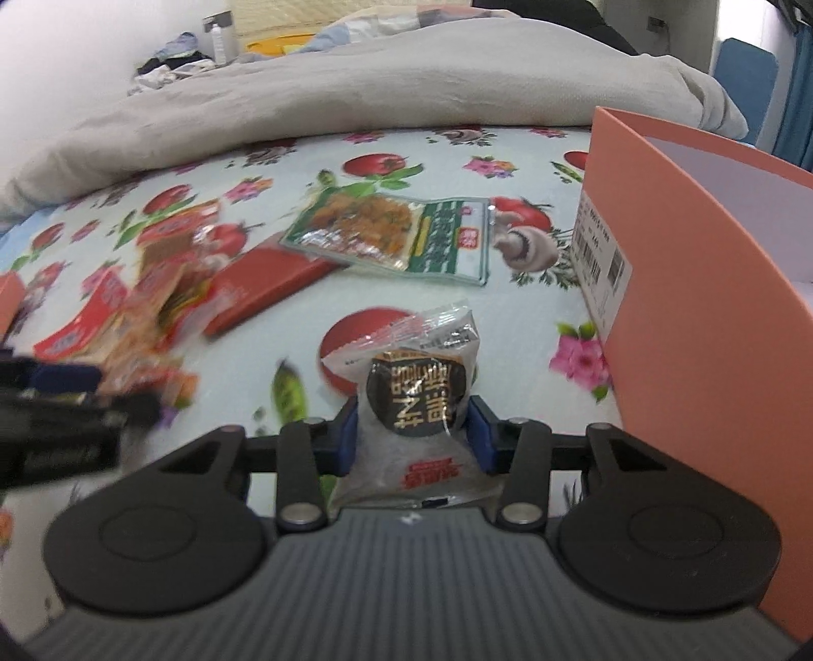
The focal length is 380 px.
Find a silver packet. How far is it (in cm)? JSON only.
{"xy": [414, 387], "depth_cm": 12.7}
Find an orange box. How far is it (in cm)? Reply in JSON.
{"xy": [712, 305], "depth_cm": 9.8}
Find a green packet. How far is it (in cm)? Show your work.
Pixel: (402, 232)
Edge pixels: (297, 219), (488, 242)
Apparent size = √((488 − 297)² + (242 − 219)²) = 192 px
Physical size ≈ 14.6 cm
Depth = focal length × physical size / apparent size = 380 × 14.6 / 192 = 28.9 cm
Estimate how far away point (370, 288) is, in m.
0.249
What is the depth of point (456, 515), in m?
0.056
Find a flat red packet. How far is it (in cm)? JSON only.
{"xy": [264, 282], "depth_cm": 23.8}
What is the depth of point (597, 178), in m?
0.198
